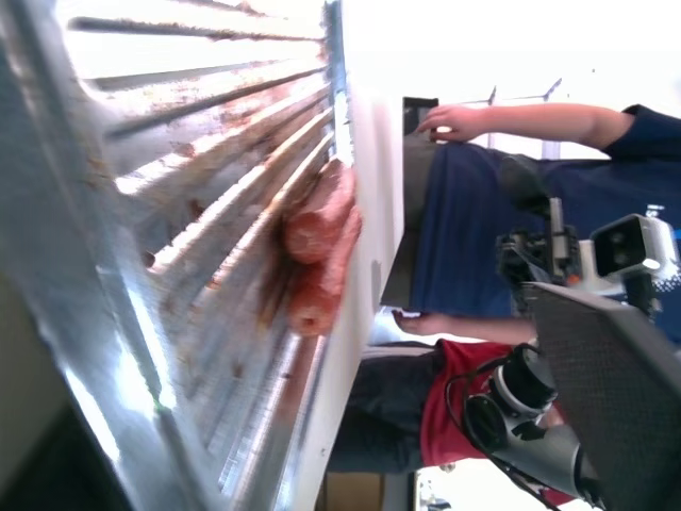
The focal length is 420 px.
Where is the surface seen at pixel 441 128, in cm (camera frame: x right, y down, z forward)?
(21.0, -27.1, 87.6)

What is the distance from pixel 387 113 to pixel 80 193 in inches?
18.57

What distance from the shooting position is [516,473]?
0.408 metres

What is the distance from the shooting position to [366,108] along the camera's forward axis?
33.2cm

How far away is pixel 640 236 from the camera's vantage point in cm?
29.2

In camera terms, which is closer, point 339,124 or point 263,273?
point 263,273

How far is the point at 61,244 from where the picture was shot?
79mm

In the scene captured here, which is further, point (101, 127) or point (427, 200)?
point (427, 200)

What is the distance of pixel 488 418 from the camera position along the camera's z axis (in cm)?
41.1

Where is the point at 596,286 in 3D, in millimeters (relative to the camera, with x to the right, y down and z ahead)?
(193, 22, 313)

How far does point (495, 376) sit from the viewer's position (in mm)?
417

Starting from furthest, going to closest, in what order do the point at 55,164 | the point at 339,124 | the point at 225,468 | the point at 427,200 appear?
the point at 427,200 > the point at 339,124 > the point at 225,468 > the point at 55,164

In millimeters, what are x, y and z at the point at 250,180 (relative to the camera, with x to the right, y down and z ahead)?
(-29, -25, 136)

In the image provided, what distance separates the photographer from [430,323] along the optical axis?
0.905 metres

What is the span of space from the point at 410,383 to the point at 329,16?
33.06 inches

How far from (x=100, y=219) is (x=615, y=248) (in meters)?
0.332

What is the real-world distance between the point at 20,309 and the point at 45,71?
4.3cm

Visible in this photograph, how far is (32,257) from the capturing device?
78 millimetres

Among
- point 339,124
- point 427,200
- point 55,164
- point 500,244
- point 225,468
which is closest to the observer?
point 55,164

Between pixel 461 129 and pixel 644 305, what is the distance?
2.144 ft

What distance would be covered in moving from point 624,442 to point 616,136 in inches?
38.29

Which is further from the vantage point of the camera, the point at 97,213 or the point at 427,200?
the point at 427,200

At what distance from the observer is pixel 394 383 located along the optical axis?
941mm
